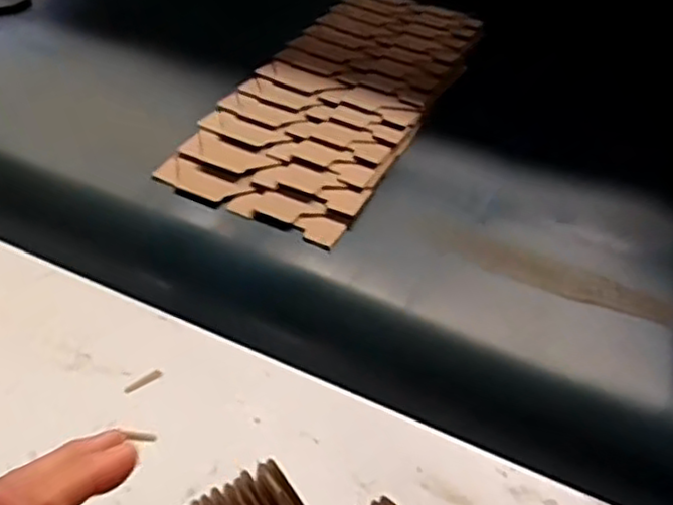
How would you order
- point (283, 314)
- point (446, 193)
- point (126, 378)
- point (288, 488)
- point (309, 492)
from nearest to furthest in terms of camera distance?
point (288, 488) → point (309, 492) → point (126, 378) → point (283, 314) → point (446, 193)

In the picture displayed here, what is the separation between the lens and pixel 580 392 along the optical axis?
626 millimetres

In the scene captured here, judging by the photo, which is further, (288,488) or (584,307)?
(584,307)

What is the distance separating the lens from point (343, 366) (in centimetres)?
64.7

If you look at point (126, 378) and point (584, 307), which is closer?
point (126, 378)

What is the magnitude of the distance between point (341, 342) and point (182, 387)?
15.9 cm

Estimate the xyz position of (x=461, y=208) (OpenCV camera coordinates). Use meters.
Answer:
(0.123, -0.044, 0.728)

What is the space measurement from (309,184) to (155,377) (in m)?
0.27

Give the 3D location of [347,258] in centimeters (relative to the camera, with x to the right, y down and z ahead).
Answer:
(1.0, 0.5, 68.2)

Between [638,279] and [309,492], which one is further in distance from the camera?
[638,279]

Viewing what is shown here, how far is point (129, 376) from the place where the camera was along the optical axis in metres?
0.56

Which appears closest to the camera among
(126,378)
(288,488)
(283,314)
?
(288,488)

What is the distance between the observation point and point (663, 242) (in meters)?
0.74

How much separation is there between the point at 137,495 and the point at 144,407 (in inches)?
2.95

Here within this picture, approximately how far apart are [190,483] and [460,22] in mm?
807

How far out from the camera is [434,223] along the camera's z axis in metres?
0.71

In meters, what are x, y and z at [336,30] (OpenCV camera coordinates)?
(-0.001, -0.308, 1.001)

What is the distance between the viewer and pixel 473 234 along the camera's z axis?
2.314 ft

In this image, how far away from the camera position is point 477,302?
0.67m

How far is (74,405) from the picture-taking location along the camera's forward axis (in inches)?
21.03

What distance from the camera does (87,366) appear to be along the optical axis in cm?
55.9

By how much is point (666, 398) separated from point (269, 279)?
35.5cm

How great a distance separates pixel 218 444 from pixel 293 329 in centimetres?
15.8
